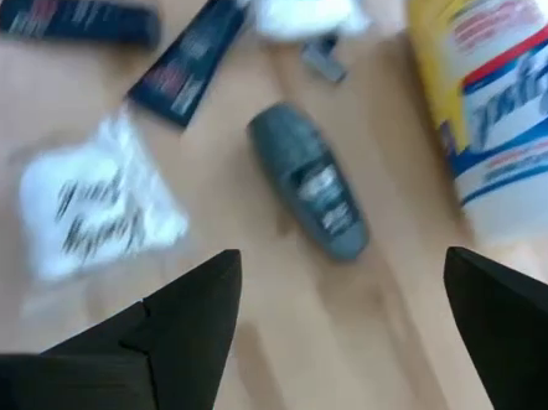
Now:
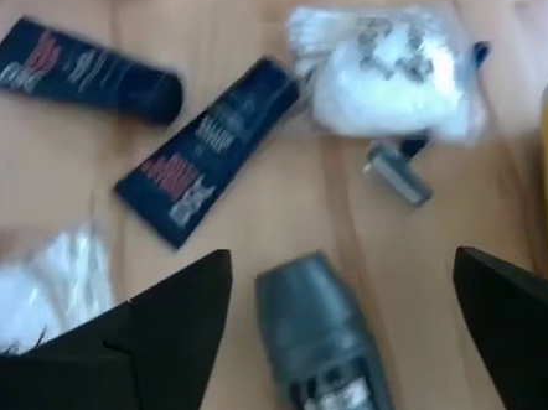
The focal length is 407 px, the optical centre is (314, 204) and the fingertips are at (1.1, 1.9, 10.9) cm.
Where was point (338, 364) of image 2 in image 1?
[313, 158]
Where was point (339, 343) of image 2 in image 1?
[310, 147]
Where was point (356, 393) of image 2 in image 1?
[328, 175]
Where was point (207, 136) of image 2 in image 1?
[189, 48]
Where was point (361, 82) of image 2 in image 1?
[286, 0]
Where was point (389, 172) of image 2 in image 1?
[316, 62]
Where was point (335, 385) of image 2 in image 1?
[315, 171]
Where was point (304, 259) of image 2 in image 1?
[276, 106]
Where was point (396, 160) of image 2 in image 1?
[320, 52]
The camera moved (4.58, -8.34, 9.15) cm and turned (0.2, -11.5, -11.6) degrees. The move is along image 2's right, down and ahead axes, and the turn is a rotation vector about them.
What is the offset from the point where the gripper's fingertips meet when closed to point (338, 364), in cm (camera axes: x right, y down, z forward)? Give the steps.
Same point in image 1: (313, 158)
Lens distortion: small
Corrected for the turn = (313, 158) rotated by (-0.2, 11.5, 11.6) degrees = (405, 168)
Parallax in y = 168 - 364 = -196 px
Pixels from centre = 168 - 204 = -36 px
Depth = (focal length × move down - pixels from centre × move ahead) / parallax = (407 × (-8.34) - (-36) × 9.15) / (-196) = (-3394.38 - (-329.4)) / (-196) = -3064.98 / (-196) = 15.6 cm
Right of the camera = (x - centre x) × depth / focal length = (338 - 314) × 15.6 / 407 = 0.9 cm
Down from the camera = (y - centre y) × depth / focal length = (364 - 204) × 15.6 / 407 = 6.1 cm
Offset = (right, down, depth) - fingertips = (0.9, 6.1, 15.6) - (1.1, 1.9, 10.9) = (-0.2, 4.2, 4.7) cm
Between the fingers? no
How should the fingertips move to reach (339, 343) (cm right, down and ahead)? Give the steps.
Same point in image 1: (310, 147)
Lens distortion: small
Corrected for the turn = (310, 147) rotated by (-0.2, 11.5, 11.6) degrees = (404, 156)
Parallax in y = 156 - 343 = -187 px
Pixels from centre = 156 - 204 = -48 px
Depth = (focal length × move down - pixels from centre × move ahead) / parallax = (407 × (-8.34) - (-48) × 9.15) / (-187) = (-3394.38 - (-439.2)) / (-187) = -2955.18 / (-187) = 15.8 cm
Right of the camera = (x - centre x) × depth / focal length = (339 - 314) × 15.8 / 407 = 1.0 cm
Down from the camera = (y - centre y) × depth / focal length = (343 - 204) × 15.8 / 407 = 5.4 cm
Offset = (right, down, depth) - fingertips = (1.0, 5.4, 15.8) - (1.1, 1.9, 10.9) = (-0.1, 3.5, 4.9) cm
Between the fingers? no
